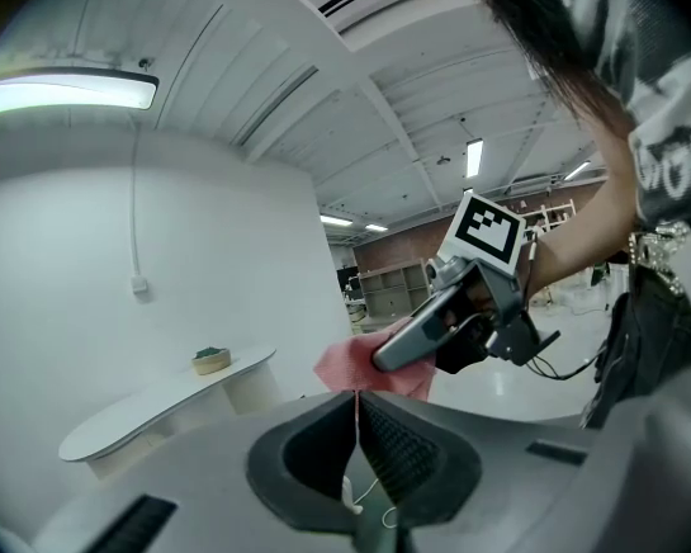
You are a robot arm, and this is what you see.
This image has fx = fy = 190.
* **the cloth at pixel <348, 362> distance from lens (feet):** 0.5
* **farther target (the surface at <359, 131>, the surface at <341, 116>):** surface at <359, 131>
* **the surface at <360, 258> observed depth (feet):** 18.9
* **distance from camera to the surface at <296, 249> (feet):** 6.5
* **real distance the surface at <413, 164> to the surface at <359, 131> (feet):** 3.3
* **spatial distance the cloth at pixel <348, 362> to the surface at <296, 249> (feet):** 6.3
